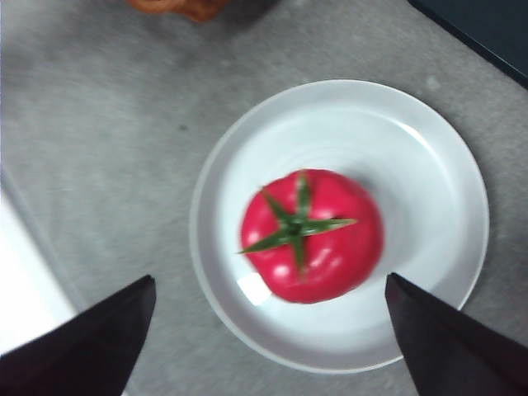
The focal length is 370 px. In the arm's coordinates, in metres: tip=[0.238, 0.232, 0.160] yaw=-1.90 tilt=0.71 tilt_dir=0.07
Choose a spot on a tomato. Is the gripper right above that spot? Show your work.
Tomato: pixel (312, 228)
Where the gripper would land: (315, 292)
Gap right in the picture ≈ 0.001 m
Gap up in the picture ≈ 0.031 m
Picture right, in the arm's axes = (cos(yaw), sin(yaw)) = (cos(-1.90), sin(-1.90)) = (-0.323, -0.946)
Picture up, in the arm's axes = (-sin(yaw), cos(yaw)) = (0.946, -0.323)
Move = gap right × picture right + gap up × picture up = 0.001 × (-0.323, -0.946) + 0.031 × (0.946, -0.323) = (0.029, -0.011) m
Goal = tip + move = (0.238, 0.232) + (0.029, -0.011) = (0.267, 0.221) m
Length of the move = √(0.029² + (-0.011)²) = 0.031 m
Lined up (within 0.02 m)? 0.031 ≥ 0.02, so no
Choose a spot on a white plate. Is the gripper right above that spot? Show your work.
White plate: pixel (365, 131)
Where the gripper would land: (315, 292)
Gap right in the picture ≈ 0.028 m
Gap up in the picture ≈ 0.108 m
Picture right, in the arm's axes = (cos(yaw), sin(yaw)) = (cos(-1.90), sin(-1.90)) = (-0.323, -0.946)
Picture up, in the arm's axes = (-sin(yaw), cos(yaw)) = (0.946, -0.323)
Move = gap right × picture right + gap up × picture up = 0.028 × (-0.323, -0.946) + 0.108 × (0.946, -0.323) = (0.093, -0.061) m
Goal = tip + move = (0.238, 0.232) + (0.093, -0.061) = (0.331, 0.171) m
Length of the move = √(0.093² + (-0.061)²) = 0.111 m
Lined up (within 0.02 m)? 0.111 ≥ 0.02, so no
